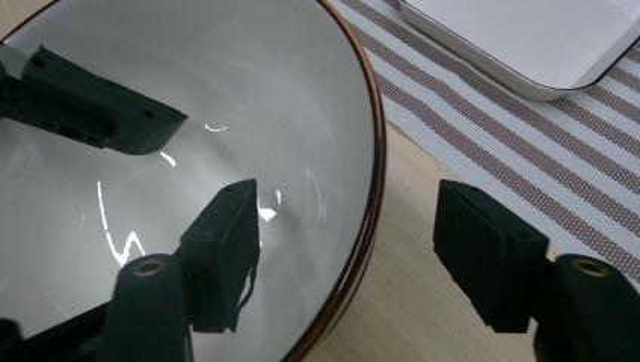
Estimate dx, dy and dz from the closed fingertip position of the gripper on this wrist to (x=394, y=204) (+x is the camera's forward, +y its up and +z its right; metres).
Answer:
(0.078, -0.007, 0.035)

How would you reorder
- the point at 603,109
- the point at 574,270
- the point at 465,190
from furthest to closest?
the point at 603,109 → the point at 465,190 → the point at 574,270

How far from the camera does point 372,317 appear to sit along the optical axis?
167 millimetres

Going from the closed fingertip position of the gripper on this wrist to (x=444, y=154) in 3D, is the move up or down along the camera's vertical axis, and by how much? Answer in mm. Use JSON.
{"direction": "up", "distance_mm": 22}

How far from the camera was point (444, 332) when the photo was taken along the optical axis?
162 millimetres

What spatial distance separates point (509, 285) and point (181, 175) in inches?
6.73

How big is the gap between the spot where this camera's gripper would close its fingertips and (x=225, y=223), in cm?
4.9

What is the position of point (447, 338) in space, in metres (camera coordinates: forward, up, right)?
(0.161, -0.078, 0.063)

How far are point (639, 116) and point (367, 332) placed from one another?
0.700 ft

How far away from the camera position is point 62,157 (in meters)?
0.163

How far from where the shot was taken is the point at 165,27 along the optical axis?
5.88 inches

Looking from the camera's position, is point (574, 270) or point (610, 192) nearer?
point (574, 270)

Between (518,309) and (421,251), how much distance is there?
0.351 feet

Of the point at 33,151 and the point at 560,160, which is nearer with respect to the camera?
the point at 33,151

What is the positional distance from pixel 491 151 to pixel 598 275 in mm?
151

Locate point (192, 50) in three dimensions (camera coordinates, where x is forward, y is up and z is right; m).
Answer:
(0.157, 0.063, -0.061)

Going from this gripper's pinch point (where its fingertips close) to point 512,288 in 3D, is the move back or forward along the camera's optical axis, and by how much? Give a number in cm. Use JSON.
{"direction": "back", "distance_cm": 4.1}

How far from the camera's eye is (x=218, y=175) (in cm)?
18.8

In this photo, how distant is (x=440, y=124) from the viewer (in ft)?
0.688

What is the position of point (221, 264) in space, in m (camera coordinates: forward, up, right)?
(0.069, -0.018, -0.021)

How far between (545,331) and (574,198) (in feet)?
0.512

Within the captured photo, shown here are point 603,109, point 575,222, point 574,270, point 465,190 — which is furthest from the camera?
point 603,109

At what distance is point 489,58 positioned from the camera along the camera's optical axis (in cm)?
21.1

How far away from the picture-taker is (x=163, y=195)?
0.616 ft

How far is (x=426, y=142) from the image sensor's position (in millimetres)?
205

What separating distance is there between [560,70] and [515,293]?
0.214 metres

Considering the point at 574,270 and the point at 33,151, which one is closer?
the point at 574,270
